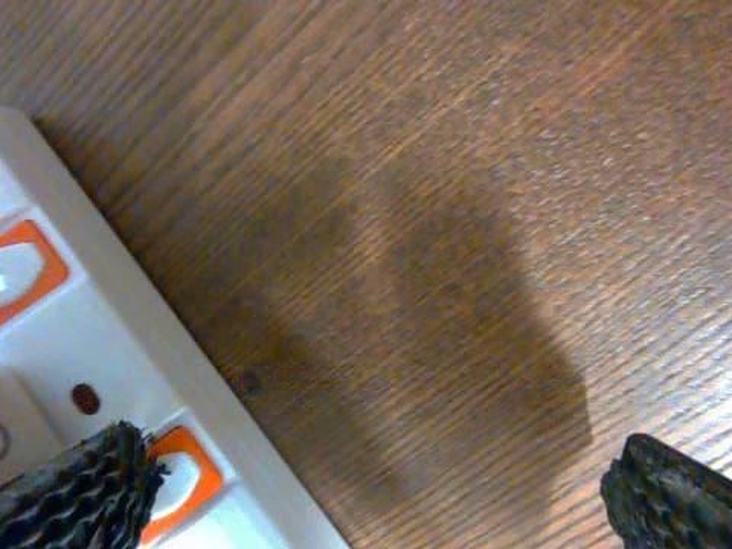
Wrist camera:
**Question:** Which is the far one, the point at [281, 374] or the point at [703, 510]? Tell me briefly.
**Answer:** I'd go with the point at [281, 374].

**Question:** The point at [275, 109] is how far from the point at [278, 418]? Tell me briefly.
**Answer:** approx 7.5 centimetres

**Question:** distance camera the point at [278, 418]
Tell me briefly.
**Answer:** Its depth is about 12.4 centimetres.

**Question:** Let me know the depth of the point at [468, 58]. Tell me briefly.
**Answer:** Around 10.6 centimetres.

